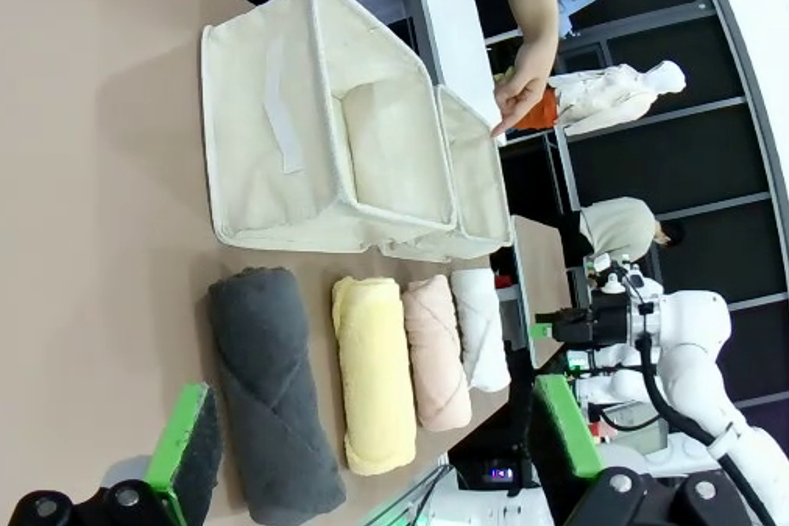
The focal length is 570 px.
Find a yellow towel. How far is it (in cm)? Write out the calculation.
Position in the image: (379, 442)
Opposite edges: (365, 279), (384, 472)
Size in the image = √((384 − 365)² + (472 − 279)²) = 194 px
Real size ≈ 20.7 cm
Distance from the camera = focal length × real size / size in the image = 570 × 20.7 / 194 = 60.8 cm
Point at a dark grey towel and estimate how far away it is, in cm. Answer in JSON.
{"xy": [286, 461], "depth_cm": 40.9}
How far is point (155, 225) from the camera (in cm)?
42.3
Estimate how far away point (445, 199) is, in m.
0.675
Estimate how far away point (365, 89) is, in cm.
70.8
